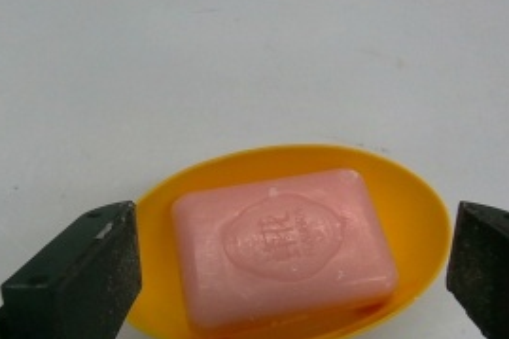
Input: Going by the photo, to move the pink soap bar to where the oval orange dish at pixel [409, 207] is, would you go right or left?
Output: right
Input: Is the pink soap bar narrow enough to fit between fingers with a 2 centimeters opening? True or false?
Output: False.
